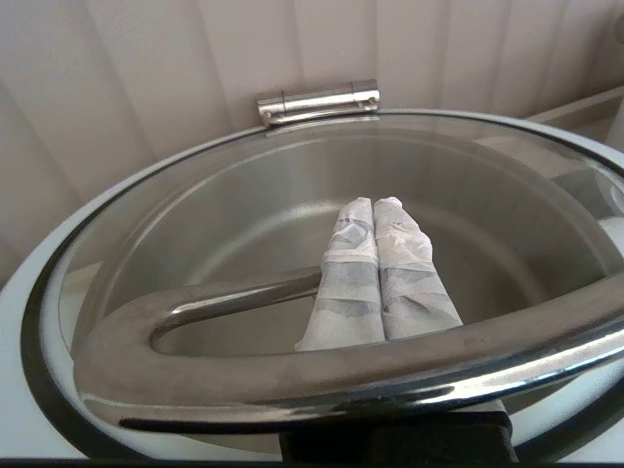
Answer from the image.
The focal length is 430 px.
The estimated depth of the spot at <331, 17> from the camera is 0.391 meters.
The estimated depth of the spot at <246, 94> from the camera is 0.414 meters.
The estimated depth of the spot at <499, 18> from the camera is 0.453 meters.
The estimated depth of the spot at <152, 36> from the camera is 0.361 meters.
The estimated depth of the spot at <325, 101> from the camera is 0.414 meters.
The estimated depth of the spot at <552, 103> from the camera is 0.570 meters.
